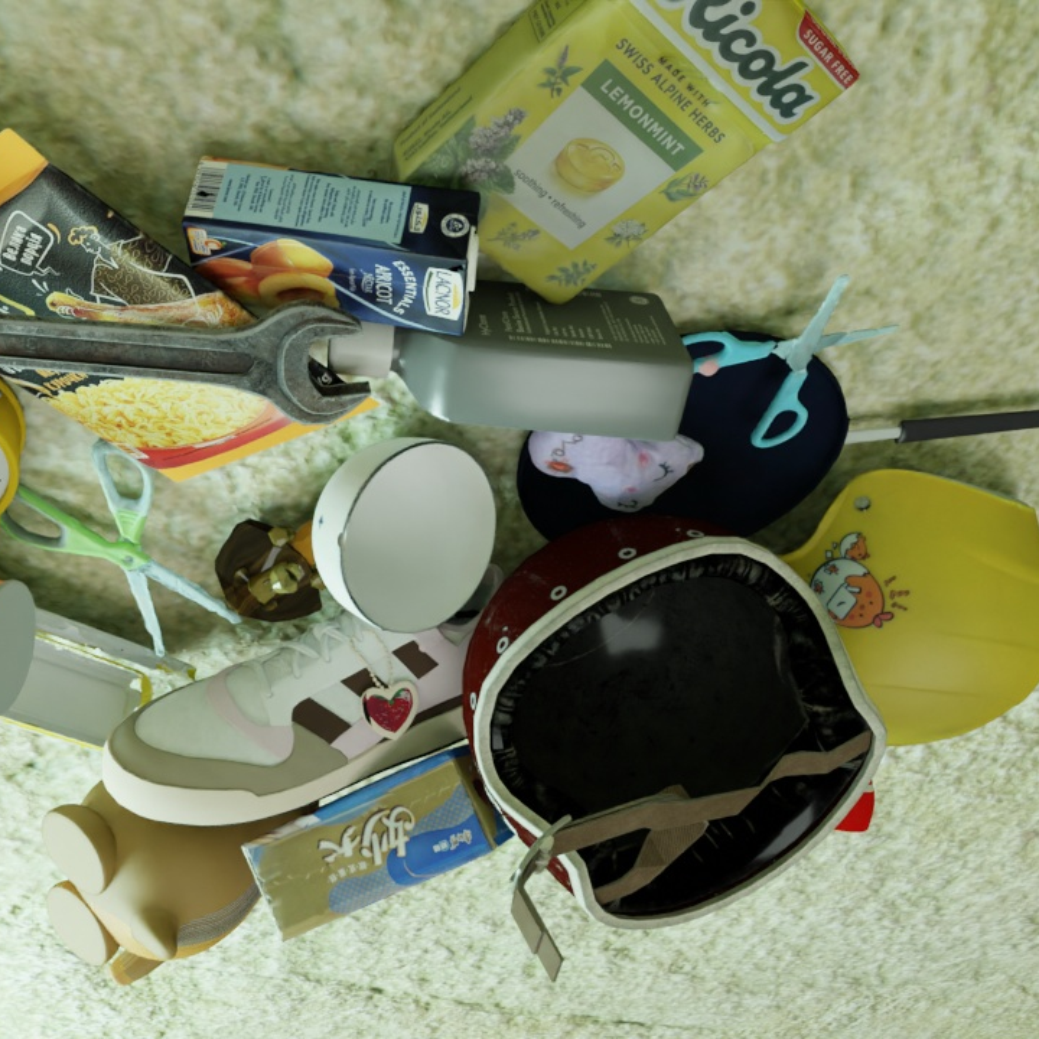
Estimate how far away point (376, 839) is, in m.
0.875
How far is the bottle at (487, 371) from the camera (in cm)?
66.5
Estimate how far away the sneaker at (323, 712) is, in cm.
83.9
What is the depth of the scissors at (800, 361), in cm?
73.1
